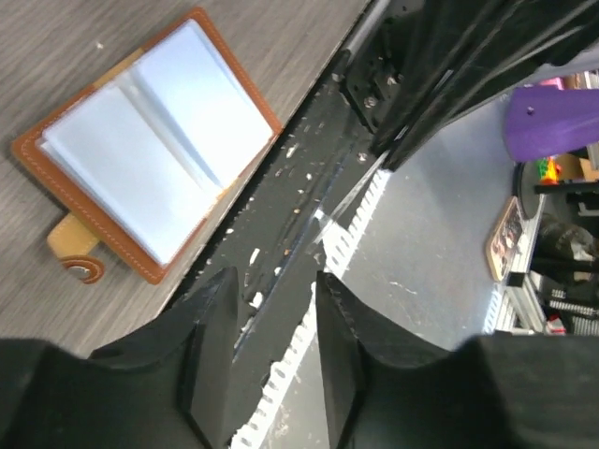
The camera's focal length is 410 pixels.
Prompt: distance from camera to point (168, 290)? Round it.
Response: Roughly 25 centimeters.

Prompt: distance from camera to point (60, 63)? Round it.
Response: Roughly 21 centimeters.

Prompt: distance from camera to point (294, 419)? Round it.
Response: Roughly 33 centimeters.

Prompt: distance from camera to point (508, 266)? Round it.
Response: Roughly 68 centimeters.

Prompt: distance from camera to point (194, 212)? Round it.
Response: Roughly 25 centimeters.

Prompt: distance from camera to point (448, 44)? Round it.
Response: Roughly 12 centimeters.

